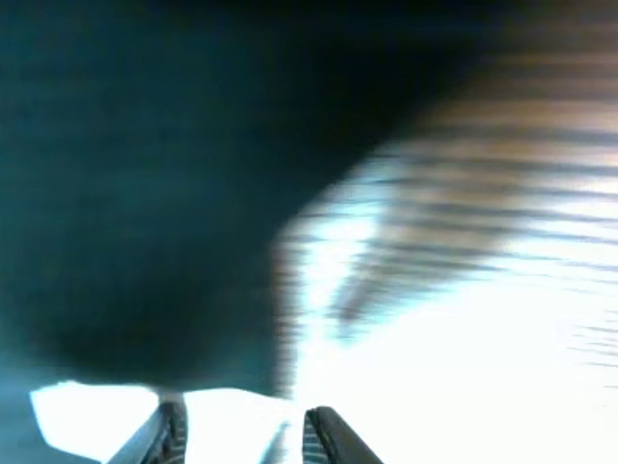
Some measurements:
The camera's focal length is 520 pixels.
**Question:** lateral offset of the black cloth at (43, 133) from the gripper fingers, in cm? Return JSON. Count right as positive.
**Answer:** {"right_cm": -3.1}

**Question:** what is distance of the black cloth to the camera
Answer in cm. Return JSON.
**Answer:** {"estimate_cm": 8.2}

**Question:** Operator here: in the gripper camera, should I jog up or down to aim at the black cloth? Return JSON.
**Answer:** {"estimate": "up"}

